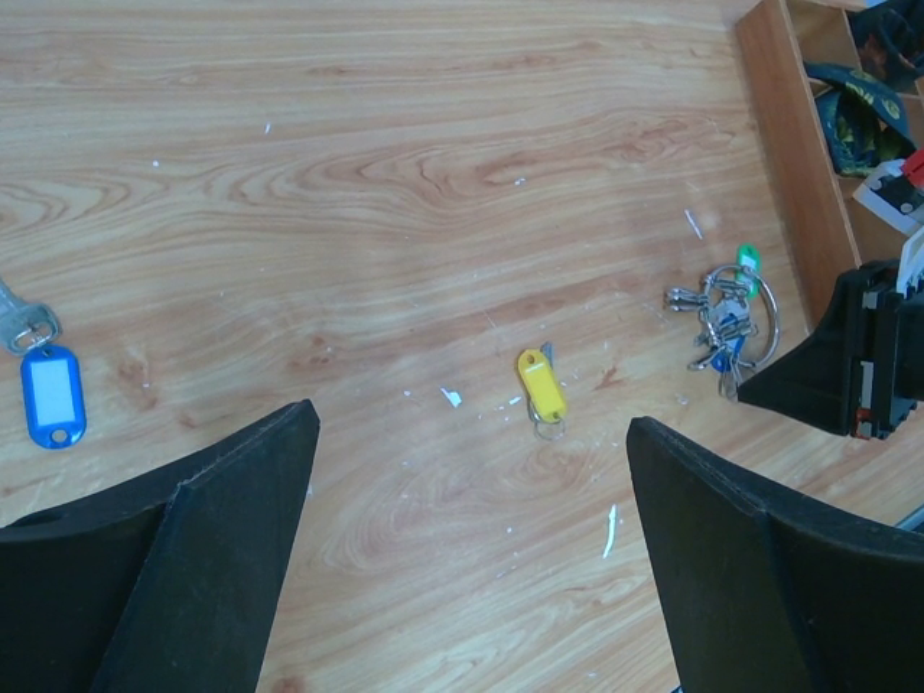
Input: How long would a straight line from the blue tag at x=52, y=393 to the yellow-tagged key at x=537, y=374 be?
(A) 0.51 m
(B) 0.26 m
Output: (B) 0.26 m
Input: Okay, and how long is the blue tag at x=52, y=393?
(A) 0.03 m
(B) 0.08 m
(C) 0.02 m
(D) 0.05 m
Output: (D) 0.05 m
Input: How far away does the blue tag at x=52, y=393 sit from the point where this was shot?
(A) 0.26 m
(B) 0.37 m
Output: (A) 0.26 m
